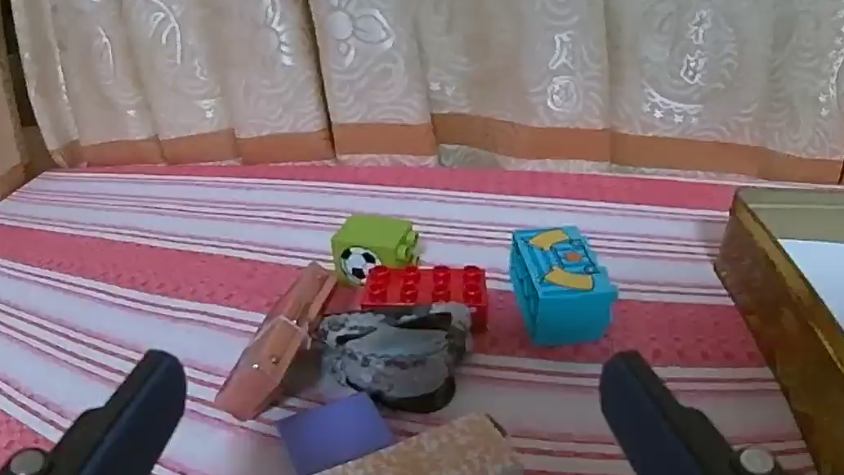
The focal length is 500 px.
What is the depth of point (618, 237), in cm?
31.6
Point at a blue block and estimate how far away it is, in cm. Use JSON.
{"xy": [563, 296], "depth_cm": 21.9}
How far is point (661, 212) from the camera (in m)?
0.341
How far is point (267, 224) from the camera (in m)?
0.364
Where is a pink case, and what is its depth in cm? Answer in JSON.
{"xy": [279, 345], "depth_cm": 19.5}
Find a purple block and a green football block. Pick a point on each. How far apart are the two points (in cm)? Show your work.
Purple block: pixel (334, 435), depth: about 17.3 cm
Green football block: pixel (375, 248), depth: about 27.2 cm
Difference in the image plane: about 6.5 cm
Depth difference = 27.2 - 17.3 = 9.9 cm
Straight-line distance = sqrt(difference in the image plane^2 + depth difference^2) = sqrt(6.5^2 + 9.9^2) = 11.8 cm
